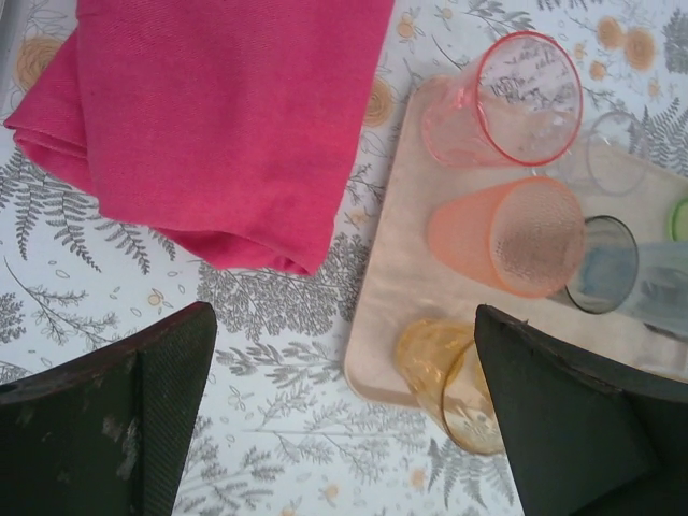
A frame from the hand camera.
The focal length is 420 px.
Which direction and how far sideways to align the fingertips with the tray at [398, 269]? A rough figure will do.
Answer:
Right 2 inches.
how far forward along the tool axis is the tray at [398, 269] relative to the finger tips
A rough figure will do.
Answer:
Approximately 5 inches.
